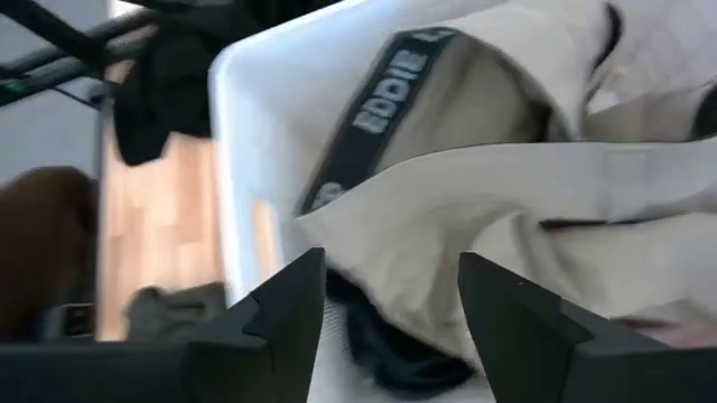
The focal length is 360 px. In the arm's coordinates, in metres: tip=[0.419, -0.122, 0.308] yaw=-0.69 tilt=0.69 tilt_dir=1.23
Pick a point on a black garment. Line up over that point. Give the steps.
Black garment: pixel (415, 371)
Where the gripper would land: (433, 288)
Gap right in the picture ~ -0.022 m
Gap up in the picture ~ -0.057 m
Picture right, in the arm's axes = (cos(yaw), sin(yaw)) = (cos(-0.69), sin(-0.69)) = (0.771, -0.637)
Picture up, in the arm's axes = (-sin(yaw), cos(yaw)) = (0.637, 0.771)
Move = gap right * picture right + gap up * picture up = -0.022 * (0.771, -0.637) + (-0.057) * (0.637, 0.771) = (-0.053, -0.030) m
Target = tip + move = (0.419, -0.122) + (-0.053, -0.030) = (0.366, -0.152) m
Distance to move = sqrt((-0.053)**2 + (-0.030)**2) = 0.061 m
Lined up already (within 0.02 m)? 0.061 >= 0.02, so no
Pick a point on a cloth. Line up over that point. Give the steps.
Cloth: pixel (165, 315)
Where the gripper would land: (433, 288)
Gap right in the picture ~ -0.332 m
Gap up in the picture ~ -0.021 m
Picture right, in the arm's axes = (cos(yaw), sin(yaw)) = (cos(-0.69), sin(-0.69)) = (0.771, -0.637)
Picture up, in the arm's axes = (-sin(yaw), cos(yaw)) = (0.637, 0.771)
Move = gap right * picture right + gap up * picture up = -0.332 * (0.771, -0.637) + (-0.021) * (0.637, 0.771) = (-0.269, 0.195) m
Target = tip + move = (0.419, -0.122) + (-0.269, 0.195) = (0.150, 0.073) m
Distance to move = sqrt((-0.269)**2 + 0.195**2) = 0.332 m
Lined up already (within 0.02 m)? 0.332 >= 0.02, so no
